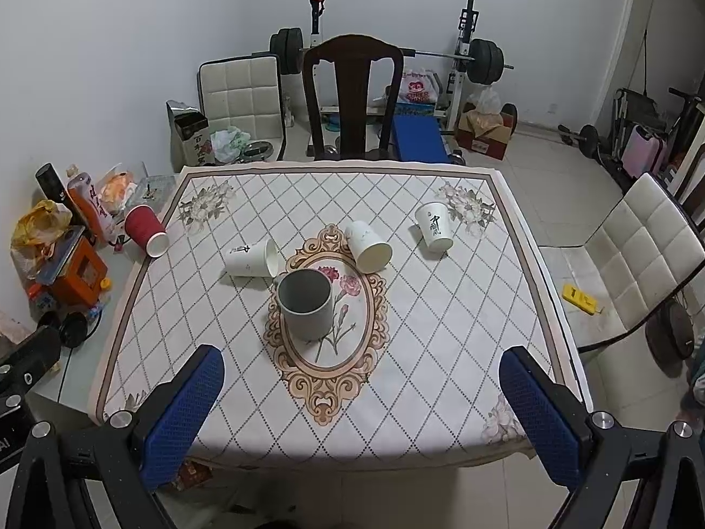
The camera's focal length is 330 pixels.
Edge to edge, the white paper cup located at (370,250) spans 2.3 inches.
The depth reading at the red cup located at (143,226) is 23.9 inches.
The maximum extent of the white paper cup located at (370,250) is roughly 4.0 inches.
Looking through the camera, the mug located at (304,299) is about 20.5 inches away.
